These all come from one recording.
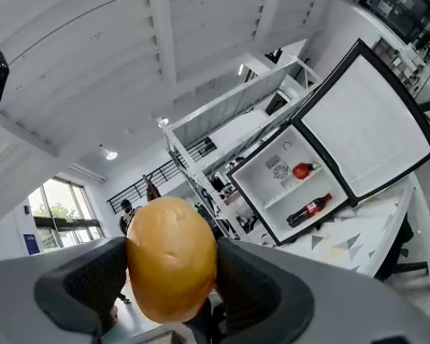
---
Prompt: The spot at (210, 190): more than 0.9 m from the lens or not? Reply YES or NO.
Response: YES

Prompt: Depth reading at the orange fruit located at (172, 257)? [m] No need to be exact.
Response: 0.1 m or so.

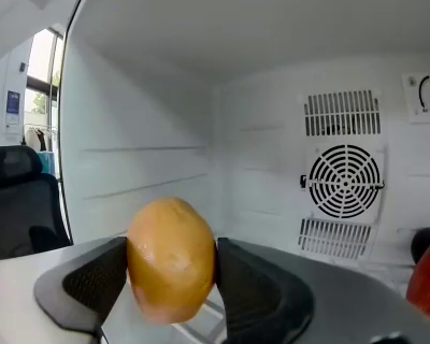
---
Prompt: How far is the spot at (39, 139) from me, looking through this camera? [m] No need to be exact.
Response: 1.9 m or so.

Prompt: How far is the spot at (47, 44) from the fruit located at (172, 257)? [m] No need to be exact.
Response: I'd say 5.3 m.

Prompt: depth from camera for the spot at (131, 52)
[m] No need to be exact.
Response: Estimated at 0.1 m.

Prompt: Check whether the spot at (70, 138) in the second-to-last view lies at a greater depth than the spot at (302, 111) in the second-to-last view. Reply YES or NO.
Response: YES

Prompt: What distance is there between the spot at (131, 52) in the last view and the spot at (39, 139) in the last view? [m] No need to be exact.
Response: Approximately 3.7 m.

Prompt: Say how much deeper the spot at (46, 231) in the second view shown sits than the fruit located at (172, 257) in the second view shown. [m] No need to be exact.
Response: by 0.4 m

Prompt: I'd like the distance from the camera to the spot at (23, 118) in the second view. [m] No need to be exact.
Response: Maybe 1.6 m.

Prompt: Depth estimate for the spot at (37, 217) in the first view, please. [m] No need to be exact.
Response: About 2.3 m from the camera.

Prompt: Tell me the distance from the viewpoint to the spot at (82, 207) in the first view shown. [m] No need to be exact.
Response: Approximately 4.5 m.

